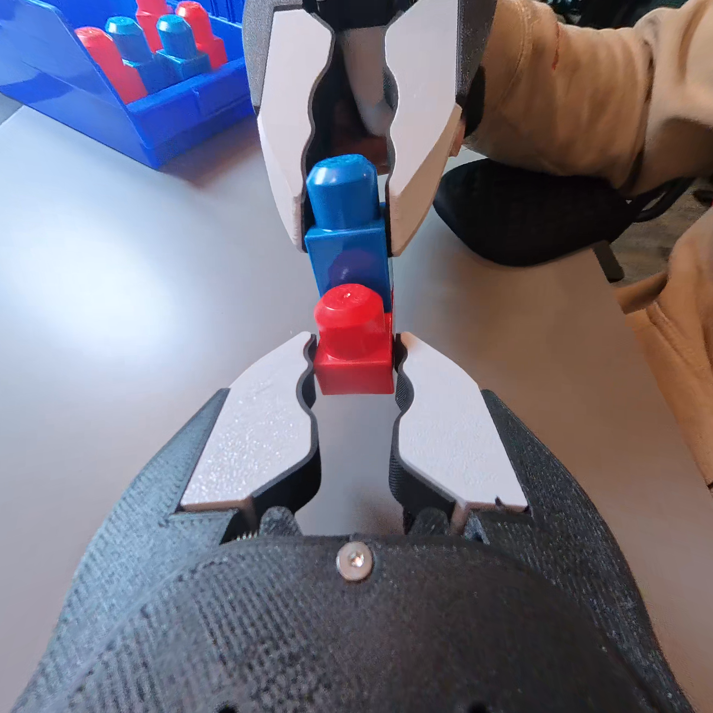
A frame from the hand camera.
> Tell me the distance between the camera and point (283, 115). Give it in centimetres.
From where the picture was taken, point (283, 115) is about 11.9 centimeters away.
> What's the distance from my viewpoint to point (336, 35), in centimetres?
From the viewpoint of this photo, point (336, 35) is 13.3 centimeters away.
> Which of these is closer to the viewer: point (510, 341) or point (542, 186)?
Depth-wise, of point (510, 341) and point (542, 186), the nearer is point (510, 341).
> Please tell me the depth of point (381, 219) as seen from the camera. Give it in centimetres.
The z-distance from the camera to point (381, 219) is 11.7 centimeters.
> Depth of point (272, 482) from the viewer, in centimetres?
Point (272, 482) lies at roughly 6.6 centimeters from the camera.
> How far is point (408, 428) from me, looking through this camera, in centimetres?
By my estimate, point (408, 428) is 8.0 centimeters from the camera.
